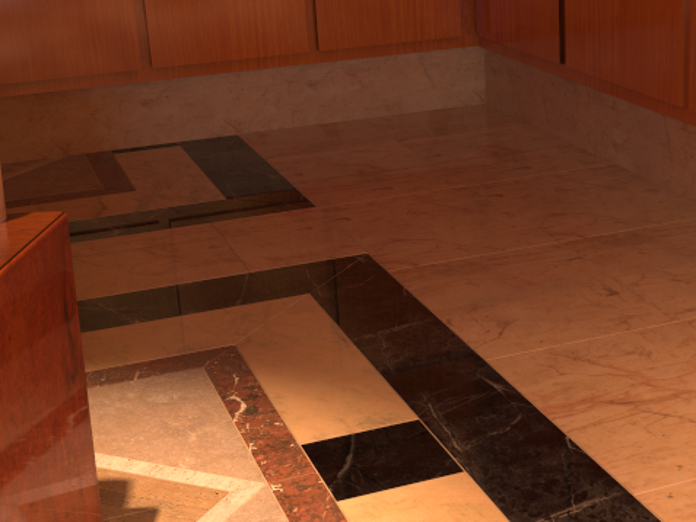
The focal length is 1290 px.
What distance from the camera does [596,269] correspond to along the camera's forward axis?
331 cm

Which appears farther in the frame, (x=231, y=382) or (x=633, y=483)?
(x=231, y=382)

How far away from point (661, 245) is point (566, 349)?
76 centimetres

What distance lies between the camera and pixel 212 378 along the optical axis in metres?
2.83

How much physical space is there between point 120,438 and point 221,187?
1.81m

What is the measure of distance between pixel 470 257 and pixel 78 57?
1925mm

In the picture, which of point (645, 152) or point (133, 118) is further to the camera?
point (133, 118)

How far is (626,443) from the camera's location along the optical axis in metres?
2.39

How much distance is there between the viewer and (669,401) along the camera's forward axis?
2548 mm

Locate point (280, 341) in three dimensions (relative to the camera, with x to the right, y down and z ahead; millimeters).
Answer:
(-151, 186, 3000)

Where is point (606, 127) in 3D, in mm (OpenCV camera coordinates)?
(871, -451, 4300)

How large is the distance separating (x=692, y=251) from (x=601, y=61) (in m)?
0.99

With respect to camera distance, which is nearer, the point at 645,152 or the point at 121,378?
the point at 121,378

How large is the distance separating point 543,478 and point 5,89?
9.93ft

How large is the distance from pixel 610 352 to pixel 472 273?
63 centimetres

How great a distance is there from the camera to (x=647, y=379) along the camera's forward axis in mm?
2652

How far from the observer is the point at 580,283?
322 cm

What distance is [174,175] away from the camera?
177 inches

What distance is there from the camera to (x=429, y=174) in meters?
4.30

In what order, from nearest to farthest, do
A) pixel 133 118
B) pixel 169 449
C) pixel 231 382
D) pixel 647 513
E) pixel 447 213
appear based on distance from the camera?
pixel 647 513
pixel 169 449
pixel 231 382
pixel 447 213
pixel 133 118

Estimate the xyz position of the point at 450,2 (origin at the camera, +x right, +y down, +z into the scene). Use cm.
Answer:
(40, -102, 506)

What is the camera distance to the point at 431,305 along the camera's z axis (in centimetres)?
315

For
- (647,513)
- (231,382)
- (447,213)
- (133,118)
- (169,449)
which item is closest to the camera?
(647,513)
